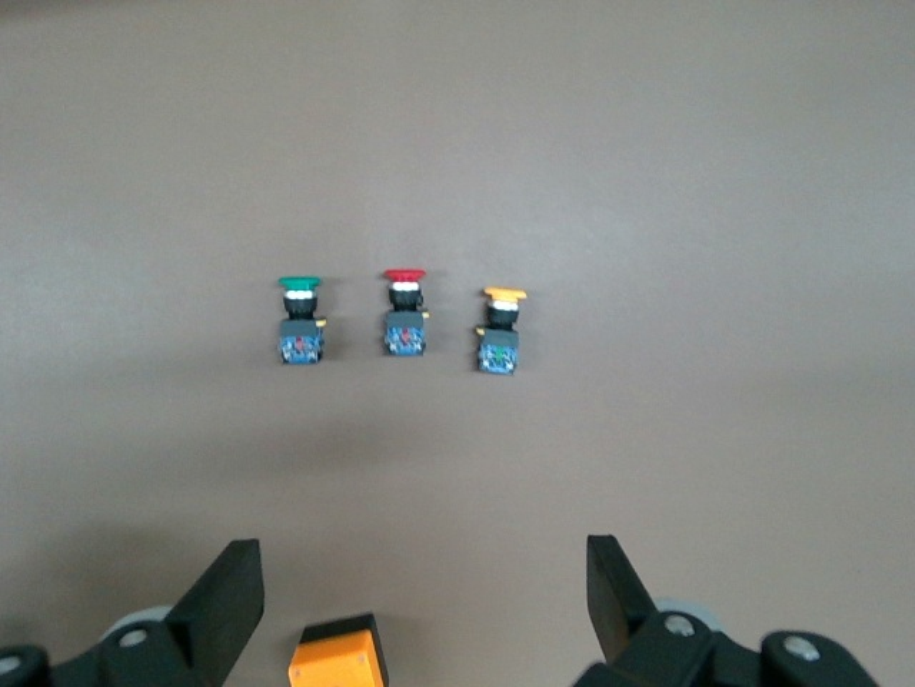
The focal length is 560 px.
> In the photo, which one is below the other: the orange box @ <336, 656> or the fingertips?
The orange box @ <336, 656>.
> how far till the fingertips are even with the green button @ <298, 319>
34.0 cm.
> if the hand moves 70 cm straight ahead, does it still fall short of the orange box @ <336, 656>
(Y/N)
N.
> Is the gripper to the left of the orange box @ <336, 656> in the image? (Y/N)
N.
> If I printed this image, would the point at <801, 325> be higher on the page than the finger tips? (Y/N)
Y.
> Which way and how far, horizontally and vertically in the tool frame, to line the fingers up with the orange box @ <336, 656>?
9.8 cm to the left, 25.4 cm down.
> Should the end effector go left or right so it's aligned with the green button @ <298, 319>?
Left.
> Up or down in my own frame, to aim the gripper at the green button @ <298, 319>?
Up.
